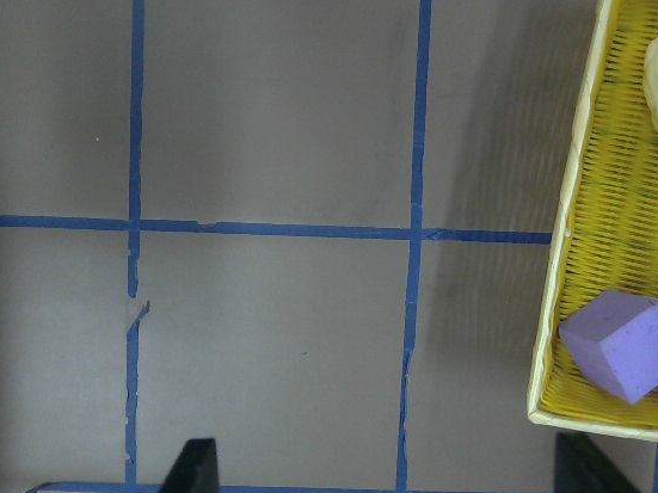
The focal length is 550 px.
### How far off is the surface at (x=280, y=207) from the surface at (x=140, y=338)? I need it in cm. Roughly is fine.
approx. 17 cm

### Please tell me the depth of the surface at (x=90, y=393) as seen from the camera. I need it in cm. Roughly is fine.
approx. 50 cm

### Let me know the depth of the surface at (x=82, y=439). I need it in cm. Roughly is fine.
approx. 50 cm

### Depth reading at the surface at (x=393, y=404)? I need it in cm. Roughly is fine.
approx. 50 cm

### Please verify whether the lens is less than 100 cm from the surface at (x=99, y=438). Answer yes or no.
yes

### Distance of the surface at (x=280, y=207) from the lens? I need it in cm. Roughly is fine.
approx. 48 cm

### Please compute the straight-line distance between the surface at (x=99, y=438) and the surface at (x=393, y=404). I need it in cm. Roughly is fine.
approx. 27 cm

